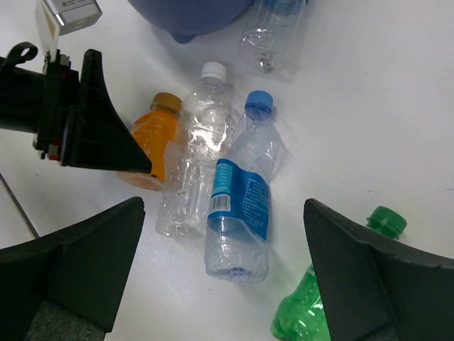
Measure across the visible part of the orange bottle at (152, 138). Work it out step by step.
Actual span ~ 12.1 cm
Edge pixels: (139, 186), (166, 93)
Span in pixels = sqrt((166 - 139)**2 + (186 - 93)**2) = 97 px
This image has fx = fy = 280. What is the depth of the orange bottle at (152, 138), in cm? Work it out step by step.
Distance = focal length * actual span / span in pixels = 280 * 12.1 / 97 = 34.9 cm
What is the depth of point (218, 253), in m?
0.244
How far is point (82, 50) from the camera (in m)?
0.444
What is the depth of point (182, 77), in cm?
39.2
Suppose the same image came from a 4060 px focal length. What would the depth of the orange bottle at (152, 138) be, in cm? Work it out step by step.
Distance = focal length * actual span / span in pixels = 4060 * 12.1 / 97 = 506.5 cm
